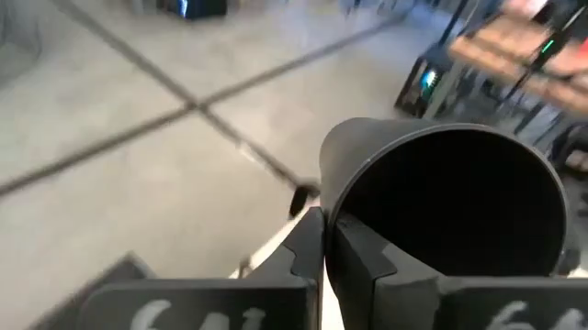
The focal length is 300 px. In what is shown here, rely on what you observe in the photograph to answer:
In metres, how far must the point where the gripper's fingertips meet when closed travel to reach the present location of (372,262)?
0.046

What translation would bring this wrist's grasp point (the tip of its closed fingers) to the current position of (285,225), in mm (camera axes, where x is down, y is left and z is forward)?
(291, 73, 1501)

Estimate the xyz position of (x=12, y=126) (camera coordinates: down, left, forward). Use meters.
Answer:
(-0.247, 1.684, 1.744)

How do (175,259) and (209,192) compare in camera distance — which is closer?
(175,259)

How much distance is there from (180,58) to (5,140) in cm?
134.4

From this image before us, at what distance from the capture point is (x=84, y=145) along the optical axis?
1.740 metres

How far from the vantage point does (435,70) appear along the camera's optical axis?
223.6 centimetres

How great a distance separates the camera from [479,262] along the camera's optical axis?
121mm

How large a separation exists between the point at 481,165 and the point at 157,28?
10.849ft

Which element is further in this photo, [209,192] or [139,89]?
[139,89]

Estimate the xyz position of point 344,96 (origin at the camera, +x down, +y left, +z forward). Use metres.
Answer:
(-0.618, -0.418, 2.584)

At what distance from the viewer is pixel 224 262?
1.411m

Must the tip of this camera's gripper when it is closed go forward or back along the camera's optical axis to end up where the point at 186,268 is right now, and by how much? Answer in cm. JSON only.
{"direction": "forward", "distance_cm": 125.5}

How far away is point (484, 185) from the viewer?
0.397 feet

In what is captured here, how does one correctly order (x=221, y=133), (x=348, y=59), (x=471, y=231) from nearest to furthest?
1. (x=471, y=231)
2. (x=221, y=133)
3. (x=348, y=59)

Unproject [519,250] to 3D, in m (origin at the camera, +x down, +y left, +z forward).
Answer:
(0.031, -0.084, 0.111)

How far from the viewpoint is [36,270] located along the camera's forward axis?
4.106ft

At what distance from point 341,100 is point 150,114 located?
1.488m

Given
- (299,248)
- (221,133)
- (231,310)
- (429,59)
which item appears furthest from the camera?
(429,59)

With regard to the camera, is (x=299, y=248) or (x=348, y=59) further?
(x=348, y=59)

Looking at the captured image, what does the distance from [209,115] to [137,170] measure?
638mm

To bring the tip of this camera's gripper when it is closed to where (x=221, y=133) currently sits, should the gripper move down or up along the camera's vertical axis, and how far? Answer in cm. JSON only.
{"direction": "up", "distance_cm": 25.1}

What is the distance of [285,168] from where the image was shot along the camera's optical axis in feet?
6.204

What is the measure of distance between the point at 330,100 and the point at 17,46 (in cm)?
245.3

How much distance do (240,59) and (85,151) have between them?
151.4cm

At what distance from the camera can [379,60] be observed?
3.208 metres

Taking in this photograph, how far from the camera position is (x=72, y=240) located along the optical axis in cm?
135.8
